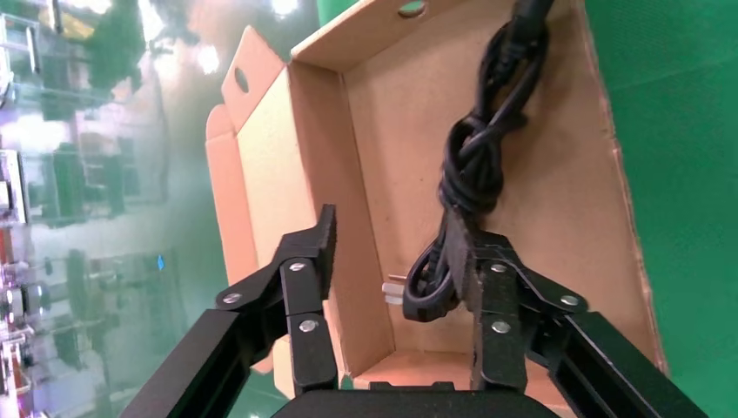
Of the box floor @ <571, 210> and pixel <323, 82>, the one nearer the lens is the box floor @ <571, 210>.
The depth of pixel <604, 110> is 19.3 cm.
Pixel <621, 27> is at a depth of 18.7 cm.
From the viewpoint of this photo, pixel <399, 144> is 27.4 cm away.
Pixel <607, 380> and pixel <387, 336> differ in depth, and the closer of them is pixel <607, 380>.
The distance between the lens and pixel <717, 185> is 17.2 cm.
